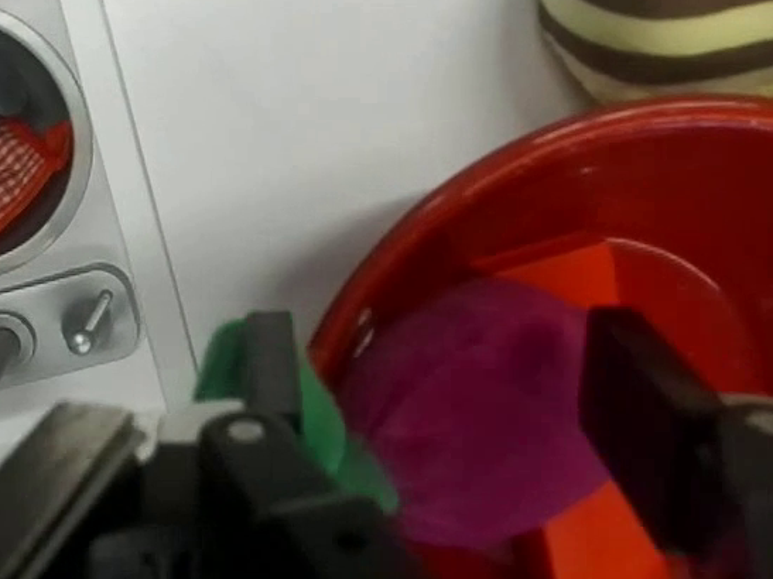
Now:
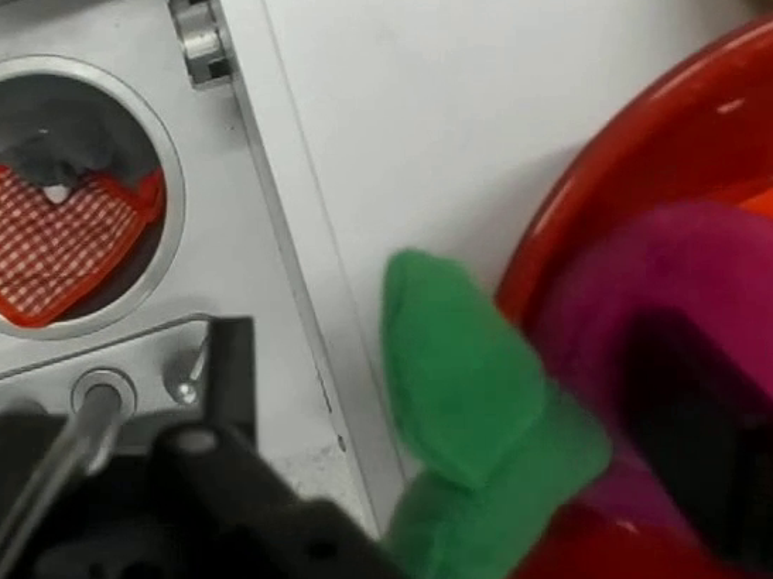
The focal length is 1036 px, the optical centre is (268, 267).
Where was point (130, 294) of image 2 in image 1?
[34, 240]
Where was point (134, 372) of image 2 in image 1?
[35, 317]
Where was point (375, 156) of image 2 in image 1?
[210, 189]
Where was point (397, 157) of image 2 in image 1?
[231, 191]
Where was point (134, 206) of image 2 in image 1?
[42, 154]
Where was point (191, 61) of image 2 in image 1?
hidden
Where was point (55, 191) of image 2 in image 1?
out of view
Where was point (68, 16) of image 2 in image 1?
out of view
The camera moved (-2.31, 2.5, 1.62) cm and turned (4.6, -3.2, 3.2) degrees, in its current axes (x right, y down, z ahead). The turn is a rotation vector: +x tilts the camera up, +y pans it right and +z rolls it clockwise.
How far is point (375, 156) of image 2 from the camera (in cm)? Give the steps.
Same point in image 1: (210, 189)
Lens distortion: small
Without the rotation = (210, 189) rotated by (-4.6, 3.2, -3.2) degrees = (266, 274)
Disparity in y = 274 − 156 = 118 px
Pixels from centre = 274 − 267 = 7 px
Depth = (focal length × move down − pixels from centre × move ahead) / disparity = (1036 × 2.5 − 7 × 1.62) / 118 = (2590 − 11.34) / 118 = 2578.66 / 118 = 21.9 cm
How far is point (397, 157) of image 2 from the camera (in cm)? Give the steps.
Same point in image 1: (231, 191)
Lens distortion: small
Without the rotation = (231, 191) rotated by (-4.6, 3.2, -3.2) degrees = (287, 275)
Disparity in y = 275 − 157 = 118 px
Pixels from centre = 275 − 267 = 8 px
Depth = (focal length × move down − pixels from centre × move ahead) / disparity = (1036 × 2.5 − 8 × 1.62) / 118 = (2590 − 12.96) / 118 = 2577.04 / 118 = 21.8 cm
